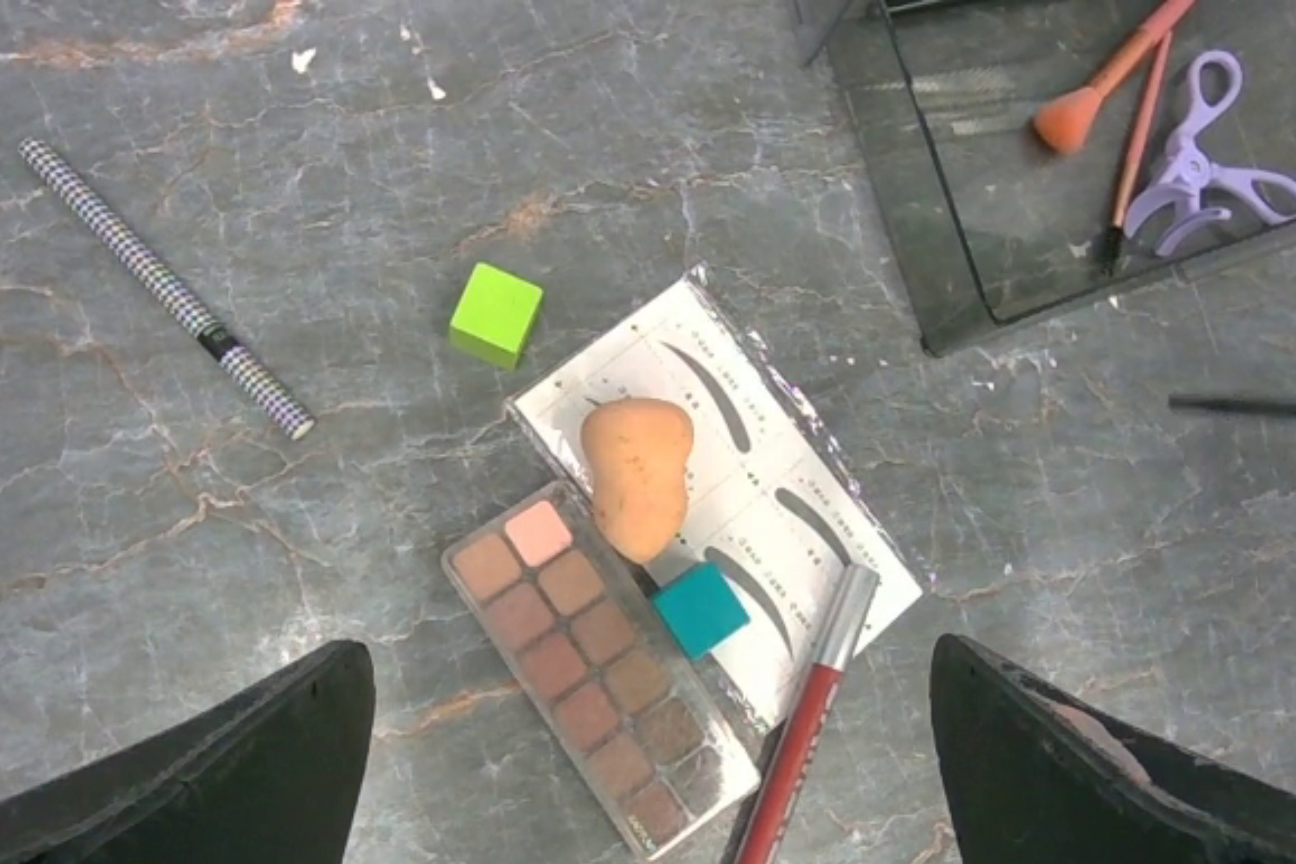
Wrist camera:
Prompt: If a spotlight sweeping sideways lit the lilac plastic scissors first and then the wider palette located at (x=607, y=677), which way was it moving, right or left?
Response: left

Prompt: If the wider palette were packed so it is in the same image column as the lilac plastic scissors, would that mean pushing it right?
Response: yes

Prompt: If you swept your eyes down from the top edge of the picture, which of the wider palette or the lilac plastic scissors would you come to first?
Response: the lilac plastic scissors

